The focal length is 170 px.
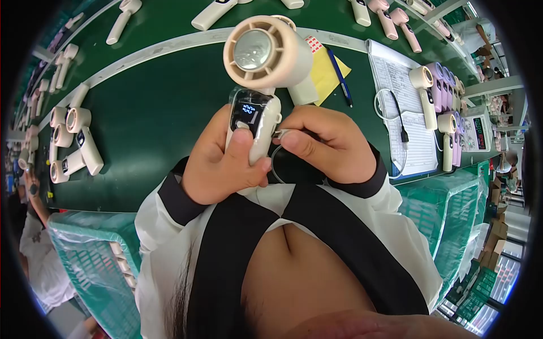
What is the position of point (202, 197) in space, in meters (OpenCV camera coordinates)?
(-0.066, 0.025, 0.160)

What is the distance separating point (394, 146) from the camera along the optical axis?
0.292 m

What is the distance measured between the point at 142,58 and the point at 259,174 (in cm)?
35.2

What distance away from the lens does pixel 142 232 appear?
20.3 cm

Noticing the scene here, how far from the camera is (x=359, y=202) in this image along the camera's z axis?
19.3 centimetres

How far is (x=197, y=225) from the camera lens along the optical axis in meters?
0.178

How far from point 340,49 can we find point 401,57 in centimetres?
19.4

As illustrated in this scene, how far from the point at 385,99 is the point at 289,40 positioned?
315mm

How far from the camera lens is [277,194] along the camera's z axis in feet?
0.706

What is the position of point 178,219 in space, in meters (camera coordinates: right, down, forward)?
(-0.110, 0.056, 0.181)

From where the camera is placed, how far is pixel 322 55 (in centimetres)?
26.5

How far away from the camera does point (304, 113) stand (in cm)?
14.1

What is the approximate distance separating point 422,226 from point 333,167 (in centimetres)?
46.1

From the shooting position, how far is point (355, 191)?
0.650 feet

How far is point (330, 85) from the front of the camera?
0.271m

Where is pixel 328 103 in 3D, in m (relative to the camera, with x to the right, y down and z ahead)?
(0.100, -0.118, 0.274)
